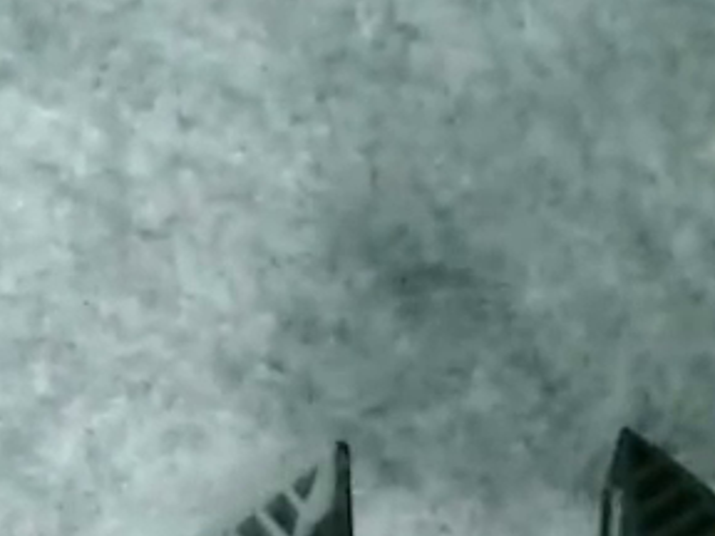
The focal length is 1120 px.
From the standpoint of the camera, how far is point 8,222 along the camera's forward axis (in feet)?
0.39

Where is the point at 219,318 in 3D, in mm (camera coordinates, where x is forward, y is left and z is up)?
(121, 15, -5)

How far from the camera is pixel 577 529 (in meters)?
0.12

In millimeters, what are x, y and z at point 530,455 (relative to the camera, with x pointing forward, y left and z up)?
(122, -19, -21)

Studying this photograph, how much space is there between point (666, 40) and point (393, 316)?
1.55 inches

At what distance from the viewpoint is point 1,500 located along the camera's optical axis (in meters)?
0.13

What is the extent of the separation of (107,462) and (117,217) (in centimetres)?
2.9

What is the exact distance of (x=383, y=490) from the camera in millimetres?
125

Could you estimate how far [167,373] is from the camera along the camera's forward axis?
0.406 ft

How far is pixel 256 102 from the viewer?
0.11m

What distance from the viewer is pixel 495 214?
116 mm

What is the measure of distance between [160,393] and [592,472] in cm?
4.8

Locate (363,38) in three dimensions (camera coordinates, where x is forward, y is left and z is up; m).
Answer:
(0.112, -0.001, 0.022)

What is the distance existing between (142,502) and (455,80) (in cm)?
5.9

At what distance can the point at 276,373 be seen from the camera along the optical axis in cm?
12.2

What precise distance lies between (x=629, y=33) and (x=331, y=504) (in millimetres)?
55

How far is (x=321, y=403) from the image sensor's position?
0.12 meters
